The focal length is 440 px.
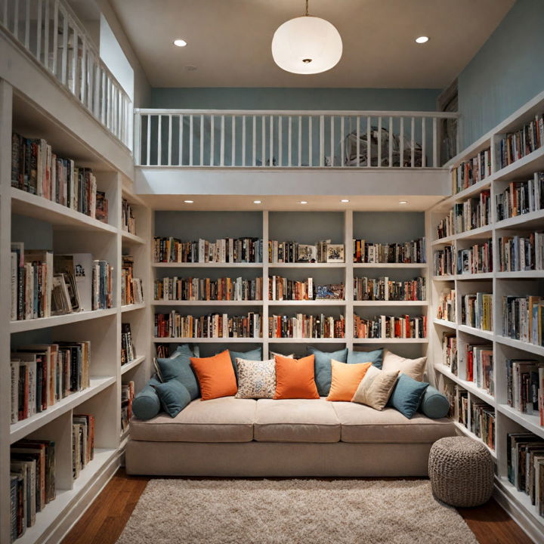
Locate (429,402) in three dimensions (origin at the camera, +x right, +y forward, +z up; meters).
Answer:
(1.22, 3.43, -1.01)

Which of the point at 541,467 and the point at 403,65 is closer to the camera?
the point at 541,467

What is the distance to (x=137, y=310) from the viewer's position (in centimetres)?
428

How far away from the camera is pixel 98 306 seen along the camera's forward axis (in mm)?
3086

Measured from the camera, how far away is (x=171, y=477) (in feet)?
10.7

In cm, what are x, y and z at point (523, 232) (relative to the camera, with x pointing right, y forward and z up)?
(167, 293, 26)

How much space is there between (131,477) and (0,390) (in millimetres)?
1795

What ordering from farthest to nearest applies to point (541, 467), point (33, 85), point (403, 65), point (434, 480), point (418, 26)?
point (403, 65) > point (418, 26) > point (434, 480) > point (541, 467) > point (33, 85)

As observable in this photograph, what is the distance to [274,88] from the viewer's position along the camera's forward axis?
479 cm

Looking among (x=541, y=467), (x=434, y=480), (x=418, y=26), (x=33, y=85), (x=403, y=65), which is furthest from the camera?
(x=403, y=65)

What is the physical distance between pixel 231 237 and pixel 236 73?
1.67 meters

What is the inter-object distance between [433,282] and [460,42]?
215cm

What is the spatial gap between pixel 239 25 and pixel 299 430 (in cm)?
326

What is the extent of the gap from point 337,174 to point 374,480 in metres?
2.44

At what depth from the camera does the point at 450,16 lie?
342cm

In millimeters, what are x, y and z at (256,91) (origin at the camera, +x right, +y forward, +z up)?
(-169, 4805, 1971)

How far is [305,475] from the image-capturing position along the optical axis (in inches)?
129

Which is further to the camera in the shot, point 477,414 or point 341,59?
point 341,59

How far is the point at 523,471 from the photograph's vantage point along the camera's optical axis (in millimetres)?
2676

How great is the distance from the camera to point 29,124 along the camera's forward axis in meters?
2.29

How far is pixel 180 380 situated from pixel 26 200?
2.19 meters

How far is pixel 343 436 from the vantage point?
3316mm

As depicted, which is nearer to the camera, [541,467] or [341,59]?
[541,467]
